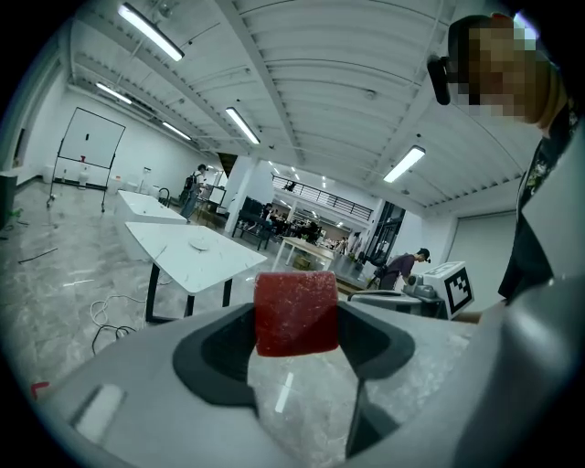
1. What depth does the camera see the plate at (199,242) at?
763 millimetres
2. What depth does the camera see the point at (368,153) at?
2303 millimetres
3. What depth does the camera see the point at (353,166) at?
3103 millimetres
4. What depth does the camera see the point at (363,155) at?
2460 millimetres
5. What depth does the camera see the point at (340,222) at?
5173 millimetres
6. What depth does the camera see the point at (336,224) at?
5235 millimetres
